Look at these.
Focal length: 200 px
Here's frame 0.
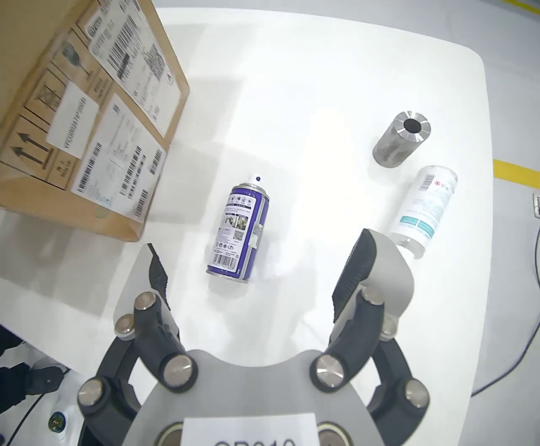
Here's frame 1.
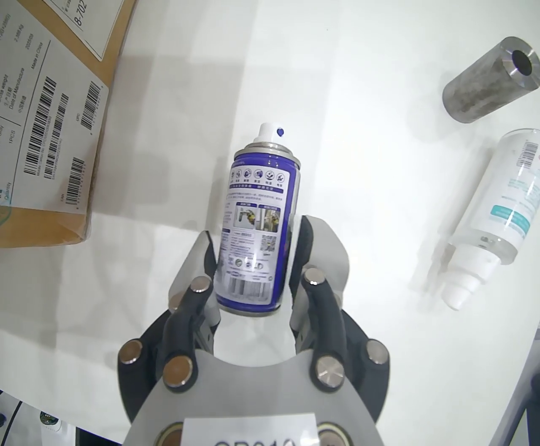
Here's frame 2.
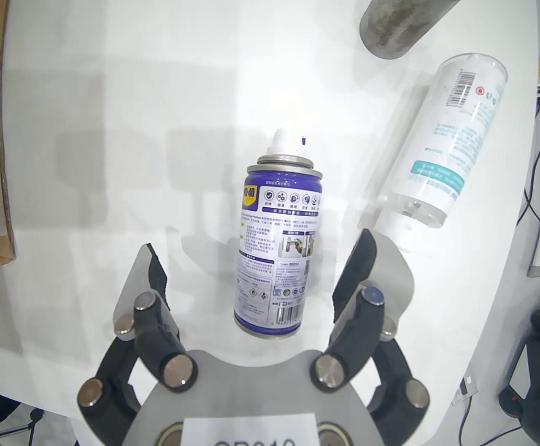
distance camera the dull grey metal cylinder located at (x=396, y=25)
about 99 mm
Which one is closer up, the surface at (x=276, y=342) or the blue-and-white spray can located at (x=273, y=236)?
the blue-and-white spray can located at (x=273, y=236)
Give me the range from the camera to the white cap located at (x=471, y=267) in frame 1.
about 129 mm
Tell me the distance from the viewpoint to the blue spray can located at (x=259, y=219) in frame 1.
about 108 mm
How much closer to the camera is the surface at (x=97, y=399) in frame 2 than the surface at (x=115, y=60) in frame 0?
119 mm
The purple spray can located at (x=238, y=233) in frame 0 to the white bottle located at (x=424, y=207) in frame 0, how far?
about 184 mm
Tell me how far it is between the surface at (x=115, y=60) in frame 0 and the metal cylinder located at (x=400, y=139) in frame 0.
about 289 mm
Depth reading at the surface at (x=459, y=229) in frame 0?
about 228 mm
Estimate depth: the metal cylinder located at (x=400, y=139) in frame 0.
about 201 mm
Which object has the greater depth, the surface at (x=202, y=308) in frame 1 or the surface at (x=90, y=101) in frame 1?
the surface at (x=90, y=101) in frame 1
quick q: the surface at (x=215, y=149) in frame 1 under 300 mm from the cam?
yep
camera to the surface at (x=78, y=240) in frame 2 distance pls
about 153 mm
